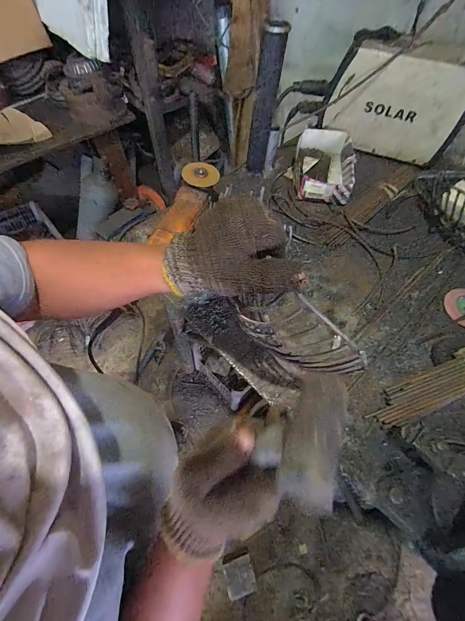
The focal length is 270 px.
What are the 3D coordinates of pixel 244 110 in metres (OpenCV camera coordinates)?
(0.047, -0.789, 1.083)

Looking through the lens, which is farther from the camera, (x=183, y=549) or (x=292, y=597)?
(x=292, y=597)

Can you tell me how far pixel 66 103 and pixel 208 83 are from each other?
1.939 feet

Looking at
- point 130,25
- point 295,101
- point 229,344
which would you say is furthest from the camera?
point 130,25

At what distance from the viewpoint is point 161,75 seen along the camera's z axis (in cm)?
110.1

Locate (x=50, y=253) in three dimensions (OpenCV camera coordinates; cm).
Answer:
(-20.1, -6.3, 30.3)

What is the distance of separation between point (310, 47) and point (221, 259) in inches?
44.55

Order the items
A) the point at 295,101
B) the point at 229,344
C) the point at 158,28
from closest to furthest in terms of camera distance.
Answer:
the point at 229,344 < the point at 295,101 < the point at 158,28

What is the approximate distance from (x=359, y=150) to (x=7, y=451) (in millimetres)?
1000

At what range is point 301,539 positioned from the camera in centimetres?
108.0

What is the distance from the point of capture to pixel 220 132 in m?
1.384

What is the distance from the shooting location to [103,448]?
0.875 ft

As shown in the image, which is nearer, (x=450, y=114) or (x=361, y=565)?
(x=450, y=114)

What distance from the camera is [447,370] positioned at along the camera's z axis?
46.2 cm

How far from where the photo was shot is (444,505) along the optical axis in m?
0.350

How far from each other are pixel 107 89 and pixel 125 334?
1042 millimetres

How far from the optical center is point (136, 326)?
1.471 metres

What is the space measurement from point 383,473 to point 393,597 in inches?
40.43

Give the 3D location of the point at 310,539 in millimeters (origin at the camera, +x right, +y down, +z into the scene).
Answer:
(308, 898, 1078)

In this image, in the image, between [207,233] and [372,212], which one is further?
[372,212]

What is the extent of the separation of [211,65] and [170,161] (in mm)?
468

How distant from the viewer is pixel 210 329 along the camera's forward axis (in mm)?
518

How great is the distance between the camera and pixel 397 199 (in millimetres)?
707
